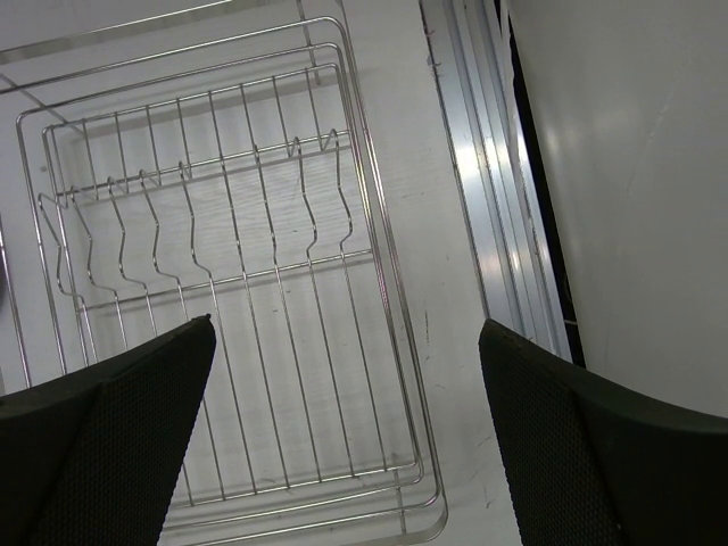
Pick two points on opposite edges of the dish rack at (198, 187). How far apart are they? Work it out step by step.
Physical span ≈ 37.7 cm
Edge pixels: (17, 337), (397, 264)
Span in pixels = √((397 − 17)² + (337 − 264)²) = 387 px
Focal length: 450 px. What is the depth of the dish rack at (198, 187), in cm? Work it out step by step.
Distance from the camera = focal length × physical span / span in pixels = 450 × 37.7 / 387 = 43.8 cm
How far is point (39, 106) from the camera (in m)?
0.43
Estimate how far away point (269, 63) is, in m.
0.42
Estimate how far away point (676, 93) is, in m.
0.24
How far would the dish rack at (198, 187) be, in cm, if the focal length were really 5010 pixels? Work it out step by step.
Distance from the camera = focal length × physical span / span in pixels = 5010 × 37.7 / 387 = 488.1 cm
